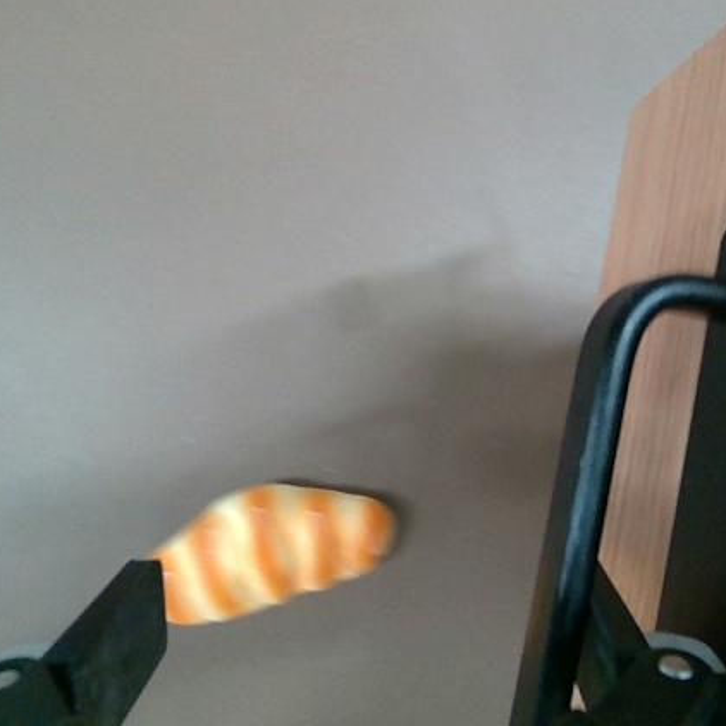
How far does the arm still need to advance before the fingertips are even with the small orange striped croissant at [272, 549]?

0.159 m

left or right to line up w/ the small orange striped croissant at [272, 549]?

left

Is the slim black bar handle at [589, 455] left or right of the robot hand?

right

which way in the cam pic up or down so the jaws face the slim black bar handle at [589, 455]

up

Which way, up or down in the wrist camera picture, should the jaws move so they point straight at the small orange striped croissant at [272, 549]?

down

